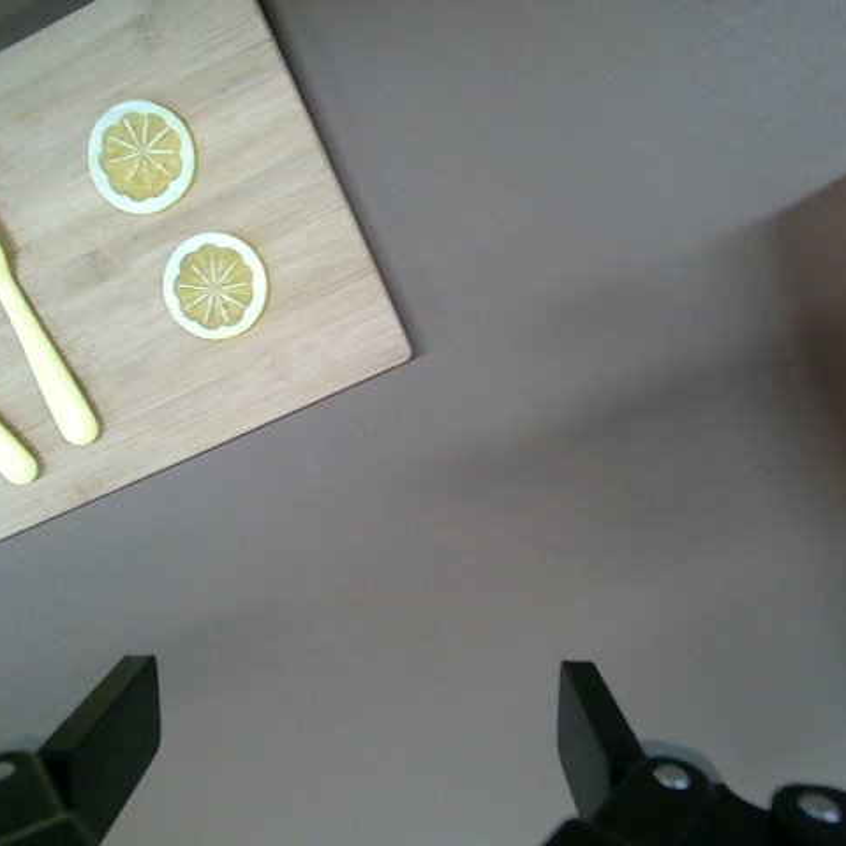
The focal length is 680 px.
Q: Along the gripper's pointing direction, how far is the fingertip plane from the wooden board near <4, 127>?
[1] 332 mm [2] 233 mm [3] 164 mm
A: 2
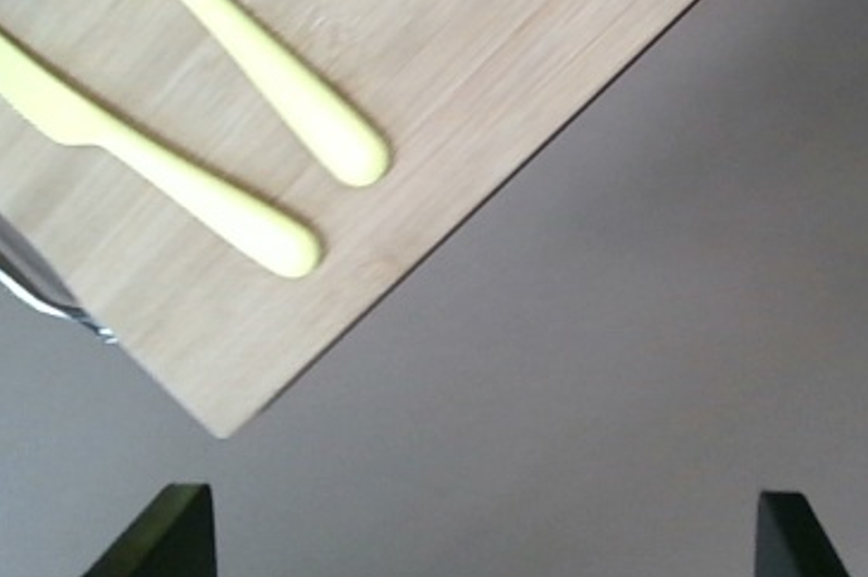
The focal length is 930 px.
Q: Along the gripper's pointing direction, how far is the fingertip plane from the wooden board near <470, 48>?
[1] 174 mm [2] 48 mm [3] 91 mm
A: 1
